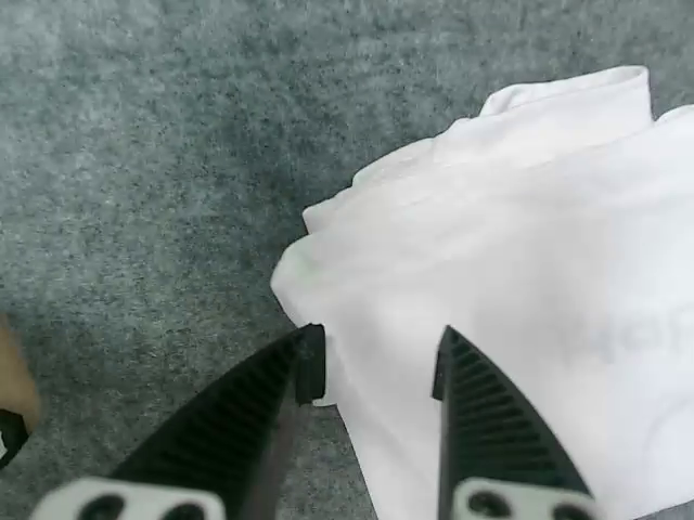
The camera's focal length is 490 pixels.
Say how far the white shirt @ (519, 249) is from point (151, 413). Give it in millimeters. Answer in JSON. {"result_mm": 149}
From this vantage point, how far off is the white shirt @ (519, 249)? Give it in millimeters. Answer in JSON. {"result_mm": 156}
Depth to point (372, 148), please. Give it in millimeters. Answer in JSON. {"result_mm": 171}
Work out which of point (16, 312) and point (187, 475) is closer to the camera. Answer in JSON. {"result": "point (187, 475)"}
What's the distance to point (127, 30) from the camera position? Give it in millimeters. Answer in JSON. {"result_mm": 155}
